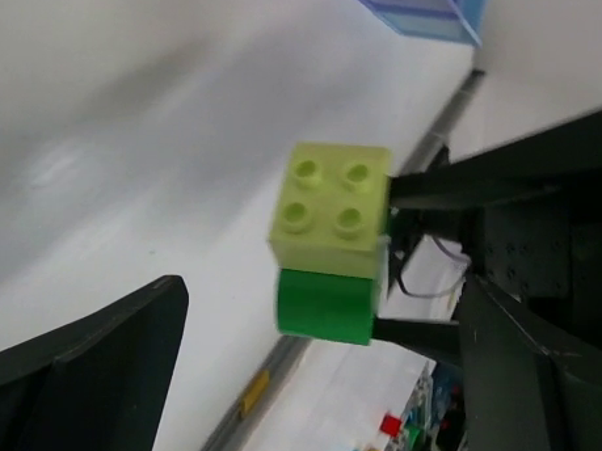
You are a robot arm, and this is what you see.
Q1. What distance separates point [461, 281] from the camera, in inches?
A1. 39.9 in

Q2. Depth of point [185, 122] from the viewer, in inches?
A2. 10.7 in

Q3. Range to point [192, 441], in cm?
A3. 35.7 cm

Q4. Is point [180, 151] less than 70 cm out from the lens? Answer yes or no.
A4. yes

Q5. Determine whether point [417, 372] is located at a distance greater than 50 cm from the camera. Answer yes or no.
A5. yes

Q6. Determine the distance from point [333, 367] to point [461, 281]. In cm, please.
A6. 54.3 cm

